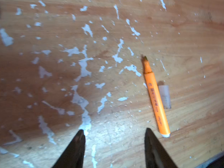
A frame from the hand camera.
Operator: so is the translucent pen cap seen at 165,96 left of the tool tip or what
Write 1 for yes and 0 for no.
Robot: 0
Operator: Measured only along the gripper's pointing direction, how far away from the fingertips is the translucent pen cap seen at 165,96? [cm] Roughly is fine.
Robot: 9
